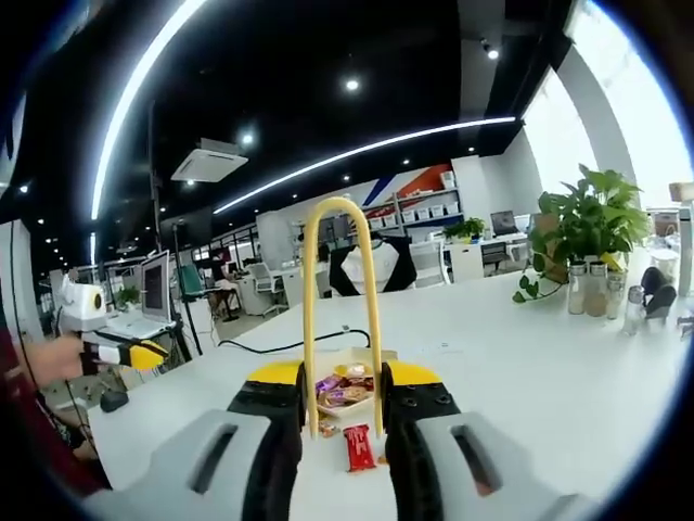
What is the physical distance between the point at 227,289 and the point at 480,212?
209.64 inches

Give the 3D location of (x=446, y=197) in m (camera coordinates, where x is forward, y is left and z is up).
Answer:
(4.456, -2.206, 1.335)

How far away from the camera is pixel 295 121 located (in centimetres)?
279.8

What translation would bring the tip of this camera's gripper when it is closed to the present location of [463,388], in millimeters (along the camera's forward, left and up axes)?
(162, -182, -154)

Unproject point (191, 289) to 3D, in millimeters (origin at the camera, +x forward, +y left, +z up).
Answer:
(1604, 1283, -256)

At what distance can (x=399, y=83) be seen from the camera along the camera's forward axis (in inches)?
86.58

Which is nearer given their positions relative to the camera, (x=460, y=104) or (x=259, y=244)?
(x=460, y=104)

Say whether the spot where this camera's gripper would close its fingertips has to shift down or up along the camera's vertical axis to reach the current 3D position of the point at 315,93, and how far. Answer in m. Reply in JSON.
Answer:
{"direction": "up", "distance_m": 2.100}

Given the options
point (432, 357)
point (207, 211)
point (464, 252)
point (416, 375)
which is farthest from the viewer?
point (464, 252)

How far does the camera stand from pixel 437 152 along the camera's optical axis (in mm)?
4415

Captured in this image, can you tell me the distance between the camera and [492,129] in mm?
3202

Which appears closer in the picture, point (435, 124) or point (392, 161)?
point (435, 124)

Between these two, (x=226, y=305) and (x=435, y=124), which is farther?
(x=226, y=305)

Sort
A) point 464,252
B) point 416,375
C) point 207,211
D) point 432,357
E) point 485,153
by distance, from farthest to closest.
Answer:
point 485,153, point 464,252, point 207,211, point 432,357, point 416,375

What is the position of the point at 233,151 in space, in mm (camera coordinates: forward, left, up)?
(2681, 1544, 1506)

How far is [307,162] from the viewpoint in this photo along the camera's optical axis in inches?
164.20

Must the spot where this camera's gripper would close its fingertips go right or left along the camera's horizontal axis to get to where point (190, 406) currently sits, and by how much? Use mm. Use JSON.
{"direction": "left", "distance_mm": 329}

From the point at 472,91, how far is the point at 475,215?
8.716 ft

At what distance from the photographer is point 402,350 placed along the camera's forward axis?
1.589 ft

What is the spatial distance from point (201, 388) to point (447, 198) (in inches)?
199.33

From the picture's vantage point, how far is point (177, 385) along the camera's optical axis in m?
0.394

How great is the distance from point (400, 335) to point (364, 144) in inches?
141.50

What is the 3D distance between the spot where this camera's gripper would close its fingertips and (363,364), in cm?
35.7

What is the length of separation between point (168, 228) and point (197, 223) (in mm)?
294

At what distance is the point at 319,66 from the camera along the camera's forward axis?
1798mm

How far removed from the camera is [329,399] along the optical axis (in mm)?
319

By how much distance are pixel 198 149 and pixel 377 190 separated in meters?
3.864
